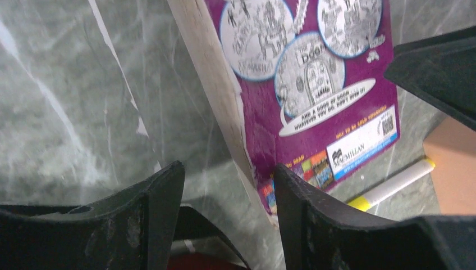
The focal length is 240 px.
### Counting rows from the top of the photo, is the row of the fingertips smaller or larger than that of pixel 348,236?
smaller

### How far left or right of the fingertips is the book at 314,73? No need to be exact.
right: 49 millimetres

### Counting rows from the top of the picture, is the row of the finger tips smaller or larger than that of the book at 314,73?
larger

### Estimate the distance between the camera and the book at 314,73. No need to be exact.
136 millimetres

